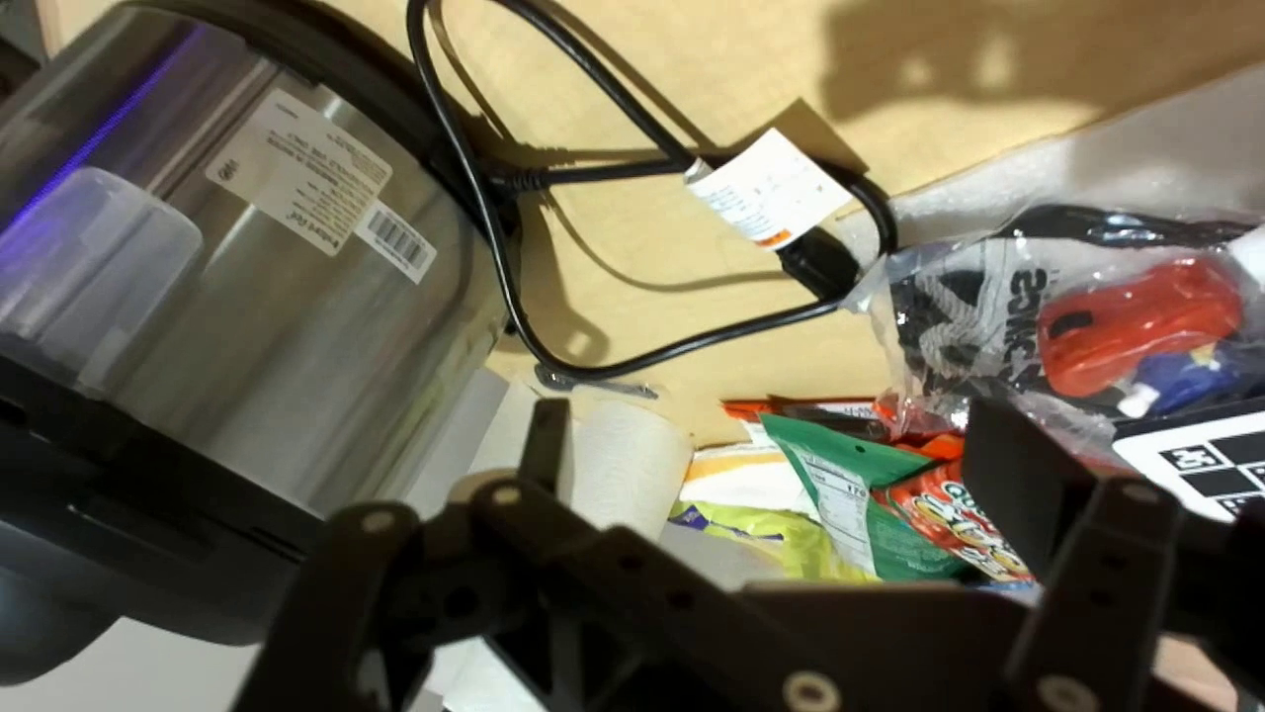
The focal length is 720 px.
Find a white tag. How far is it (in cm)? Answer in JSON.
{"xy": [771, 191], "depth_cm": 28.4}
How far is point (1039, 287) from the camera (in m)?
0.276
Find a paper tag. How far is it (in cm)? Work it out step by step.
Location: (296, 166)
Endpoints: (270, 216), (330, 121)
Size in pixels = sqrt((330 - 270)^2 + (216 - 121)^2) = 112 px
Real size: about 5.3 cm
Depth = focal length * real size / size in pixels = 720 * 5.3 / 112 = 34.1 cm
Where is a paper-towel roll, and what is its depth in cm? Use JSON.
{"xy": [634, 451], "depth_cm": 63.1}
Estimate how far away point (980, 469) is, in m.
0.154
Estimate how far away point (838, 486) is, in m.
0.522
